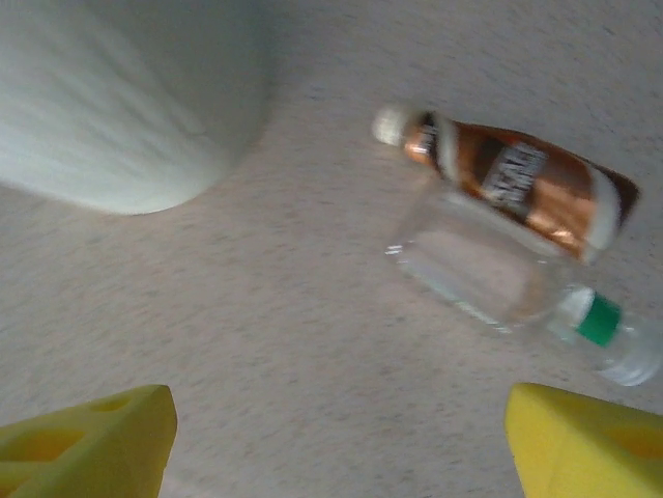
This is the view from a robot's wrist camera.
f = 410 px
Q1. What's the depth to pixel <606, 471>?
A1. Around 6.0 cm.

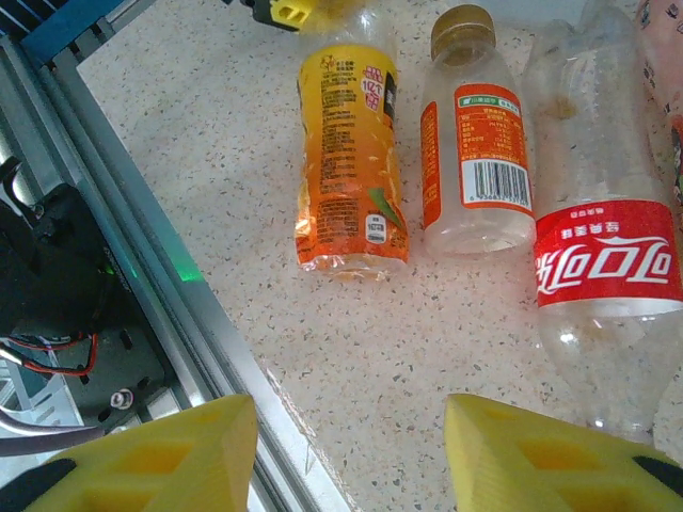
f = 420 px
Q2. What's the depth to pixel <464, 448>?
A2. Around 8.0 cm.

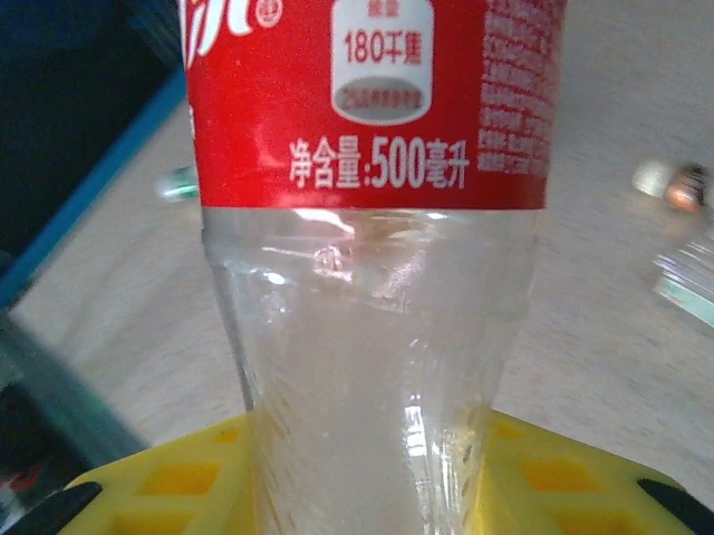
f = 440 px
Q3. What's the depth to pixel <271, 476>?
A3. Around 6.7 cm.

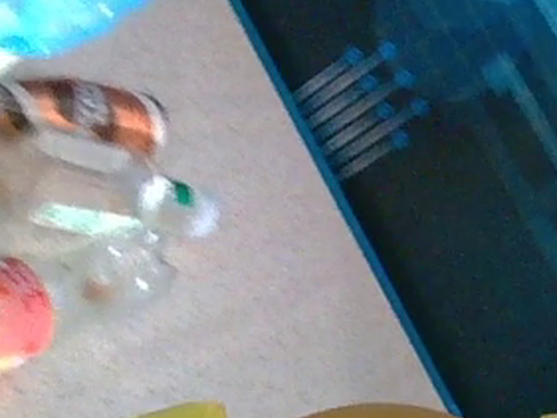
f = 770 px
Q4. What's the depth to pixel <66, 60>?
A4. Around 66.0 cm.

